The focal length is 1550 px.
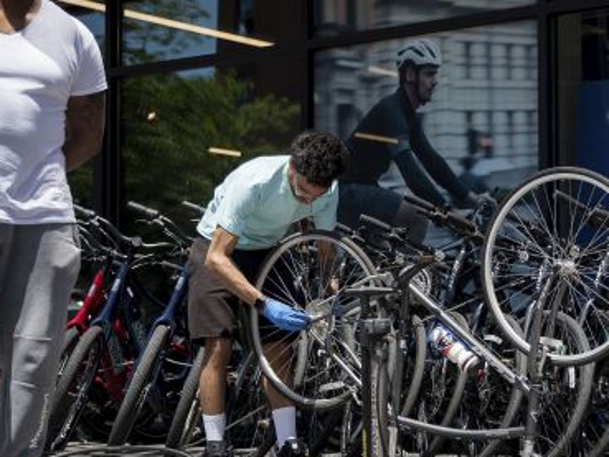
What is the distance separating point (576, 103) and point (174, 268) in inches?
90.8

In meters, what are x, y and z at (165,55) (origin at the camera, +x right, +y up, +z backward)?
(-0.88, 1.11, -9.99)

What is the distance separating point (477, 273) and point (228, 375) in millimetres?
1339

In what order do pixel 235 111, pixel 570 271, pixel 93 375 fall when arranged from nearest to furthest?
pixel 570 271 < pixel 93 375 < pixel 235 111

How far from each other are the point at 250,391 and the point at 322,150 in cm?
149

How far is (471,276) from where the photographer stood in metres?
6.94

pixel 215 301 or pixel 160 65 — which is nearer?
pixel 215 301

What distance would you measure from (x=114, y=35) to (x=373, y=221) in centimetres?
363

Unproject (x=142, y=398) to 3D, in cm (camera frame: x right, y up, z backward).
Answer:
(-76, -80, -738)

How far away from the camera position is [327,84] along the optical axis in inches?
358

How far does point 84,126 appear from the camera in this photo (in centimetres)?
533

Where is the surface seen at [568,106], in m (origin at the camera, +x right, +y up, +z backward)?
(1.38, 0.64, -8.08)

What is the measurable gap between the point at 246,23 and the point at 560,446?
4.30 metres

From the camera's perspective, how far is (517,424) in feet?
20.6

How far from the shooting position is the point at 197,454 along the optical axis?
7.66 meters

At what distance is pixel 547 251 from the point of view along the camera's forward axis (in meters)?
6.20

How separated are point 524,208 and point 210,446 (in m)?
1.68

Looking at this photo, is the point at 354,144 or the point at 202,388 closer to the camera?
the point at 202,388

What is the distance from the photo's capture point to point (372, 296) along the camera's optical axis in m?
6.15

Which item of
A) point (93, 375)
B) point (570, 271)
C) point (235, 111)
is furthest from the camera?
point (235, 111)

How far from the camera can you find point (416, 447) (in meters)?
6.89

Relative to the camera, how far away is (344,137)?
8951 millimetres
